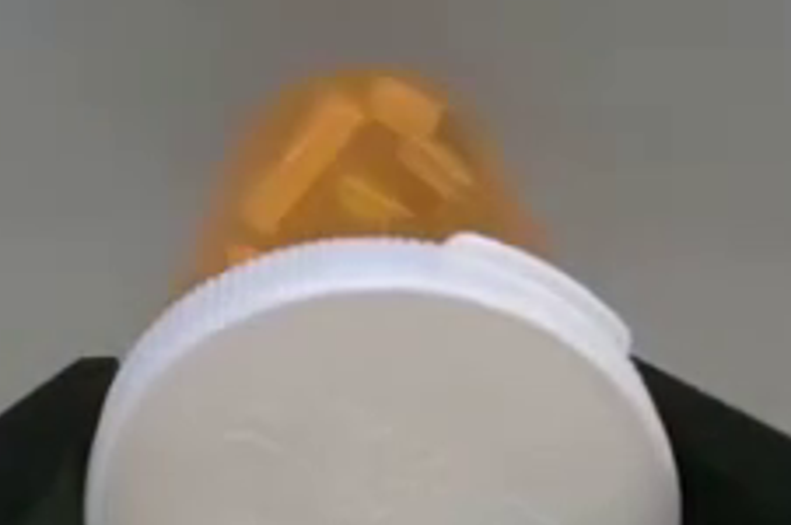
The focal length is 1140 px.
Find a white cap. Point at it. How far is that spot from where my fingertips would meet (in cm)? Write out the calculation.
Where the fingertips would meet: pixel (383, 424), depth ≈ 10.9 cm
White cap: pixel (386, 474), depth ≈ 7.8 cm
Ahead = object depth - fingertip depth = 7.8 - 10.9 = -3.1 cm
Right of the fingertips ≈ -0.3 cm
Down from the fingertips ≈ -0.2 cm
Distance = √(ahead² + right² + down²) = √((-3.1)² + (-0.3)² + (-0.2)²) = 3.1 cm
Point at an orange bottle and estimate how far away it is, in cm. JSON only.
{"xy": [362, 180], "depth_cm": 14.9}
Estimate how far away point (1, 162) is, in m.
0.173
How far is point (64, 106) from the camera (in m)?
0.169
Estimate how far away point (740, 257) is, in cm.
16.6
